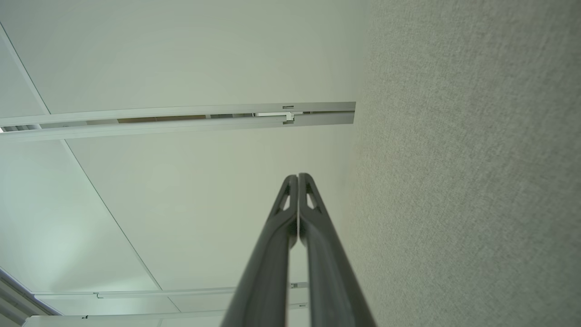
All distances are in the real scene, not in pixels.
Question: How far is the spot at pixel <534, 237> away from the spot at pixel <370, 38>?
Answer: 12.8 inches

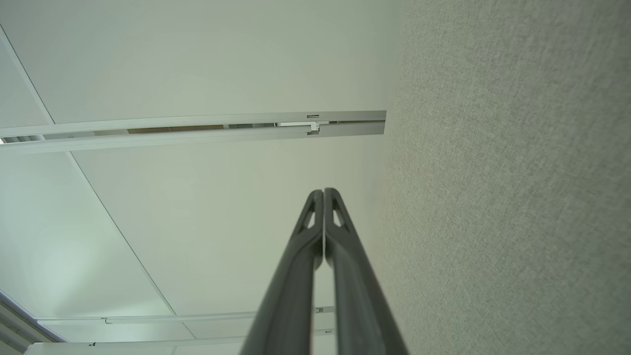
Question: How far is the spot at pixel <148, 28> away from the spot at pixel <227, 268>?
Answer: 35.5 inches

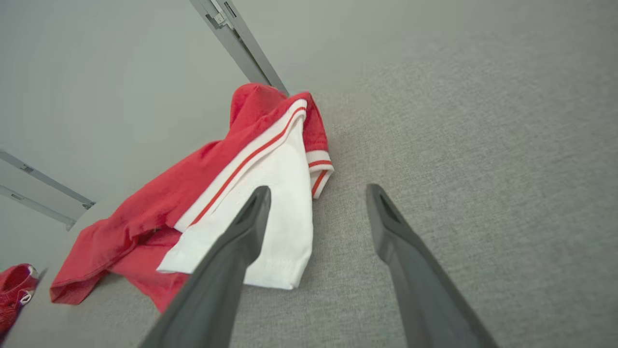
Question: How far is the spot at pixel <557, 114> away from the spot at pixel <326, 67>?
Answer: 21.2 inches

